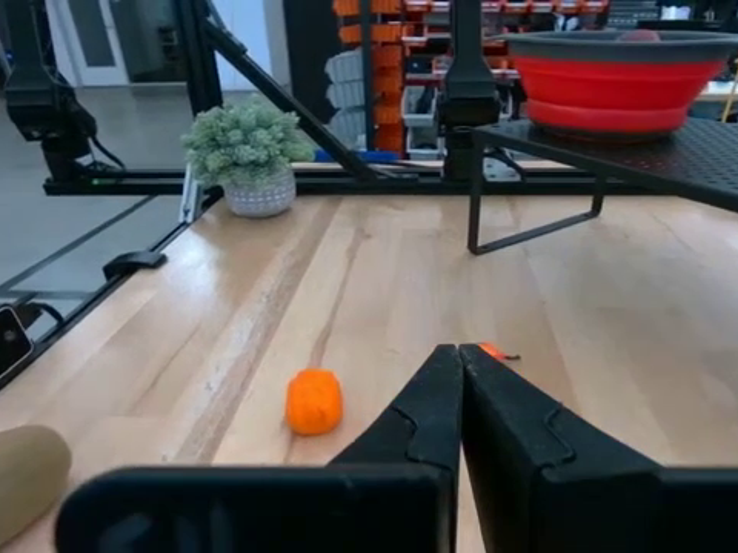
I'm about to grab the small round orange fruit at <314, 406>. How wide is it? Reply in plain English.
35 mm, roughly.

